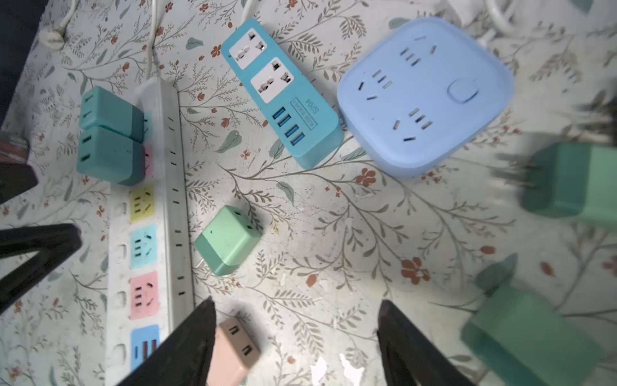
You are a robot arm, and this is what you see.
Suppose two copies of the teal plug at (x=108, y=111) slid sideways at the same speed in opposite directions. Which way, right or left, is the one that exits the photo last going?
right

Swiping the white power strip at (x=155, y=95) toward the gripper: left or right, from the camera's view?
right

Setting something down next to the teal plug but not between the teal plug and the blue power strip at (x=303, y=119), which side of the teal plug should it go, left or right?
left

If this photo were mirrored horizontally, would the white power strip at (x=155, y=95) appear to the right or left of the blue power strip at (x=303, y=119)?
right

